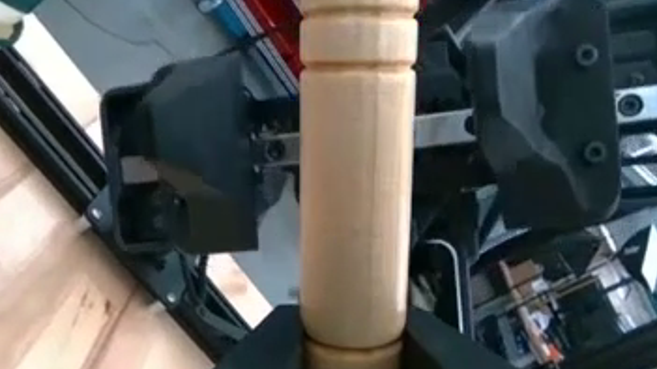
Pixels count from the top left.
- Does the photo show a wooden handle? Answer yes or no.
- Yes.
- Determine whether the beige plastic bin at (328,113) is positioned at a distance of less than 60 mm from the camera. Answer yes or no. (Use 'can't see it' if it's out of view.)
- can't see it
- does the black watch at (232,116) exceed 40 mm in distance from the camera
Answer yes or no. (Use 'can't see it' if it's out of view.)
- can't see it
